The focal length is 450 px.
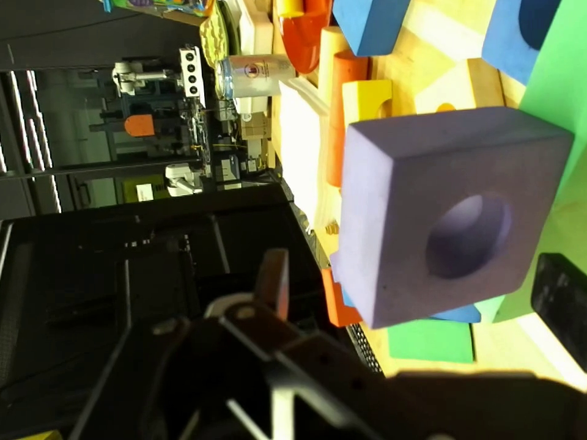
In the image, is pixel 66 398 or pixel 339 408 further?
pixel 66 398

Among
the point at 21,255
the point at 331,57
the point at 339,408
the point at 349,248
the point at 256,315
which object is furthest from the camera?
the point at 21,255

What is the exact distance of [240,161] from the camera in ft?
15.640

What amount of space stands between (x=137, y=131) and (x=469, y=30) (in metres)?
4.819

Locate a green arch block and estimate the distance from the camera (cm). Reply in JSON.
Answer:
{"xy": [586, 80], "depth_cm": 15.1}

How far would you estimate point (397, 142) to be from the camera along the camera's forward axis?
0.486 ft

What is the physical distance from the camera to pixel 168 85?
450.0 cm

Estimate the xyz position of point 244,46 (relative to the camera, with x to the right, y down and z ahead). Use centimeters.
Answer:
(-8.9, -32.3, 84.2)

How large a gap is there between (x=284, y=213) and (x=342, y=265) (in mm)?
1239

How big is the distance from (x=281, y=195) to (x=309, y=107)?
3.035 ft

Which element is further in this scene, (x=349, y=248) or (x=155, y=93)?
(x=155, y=93)

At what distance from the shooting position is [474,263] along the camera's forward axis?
17.5cm

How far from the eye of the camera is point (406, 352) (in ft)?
1.277

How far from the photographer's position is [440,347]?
0.375 metres

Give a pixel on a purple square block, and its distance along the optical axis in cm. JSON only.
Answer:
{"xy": [408, 214], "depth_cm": 14.8}

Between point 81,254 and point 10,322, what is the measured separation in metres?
0.235

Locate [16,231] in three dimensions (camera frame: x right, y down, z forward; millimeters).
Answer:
(-752, 31, 1294)

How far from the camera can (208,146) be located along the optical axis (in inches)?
176.62

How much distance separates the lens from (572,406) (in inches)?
3.17
